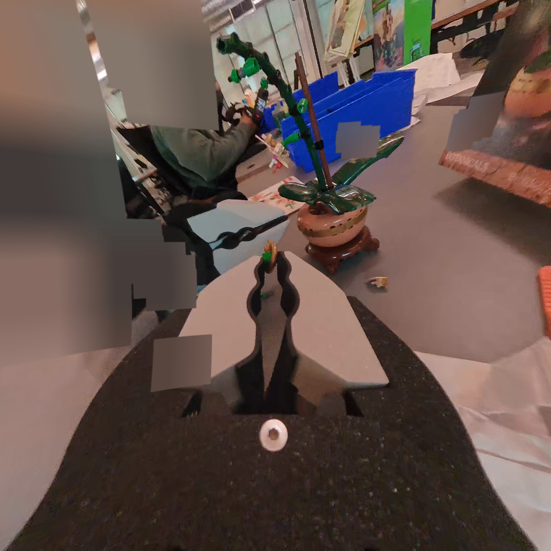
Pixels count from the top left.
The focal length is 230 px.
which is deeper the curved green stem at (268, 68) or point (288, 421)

The curved green stem at (268, 68)

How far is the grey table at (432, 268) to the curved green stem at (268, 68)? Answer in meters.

0.228 meters

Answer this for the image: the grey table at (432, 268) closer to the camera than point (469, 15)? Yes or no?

Yes

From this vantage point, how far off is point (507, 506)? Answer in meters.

0.104 meters

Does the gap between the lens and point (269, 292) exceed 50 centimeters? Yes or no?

No

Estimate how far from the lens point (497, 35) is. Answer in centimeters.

180.4 centimeters

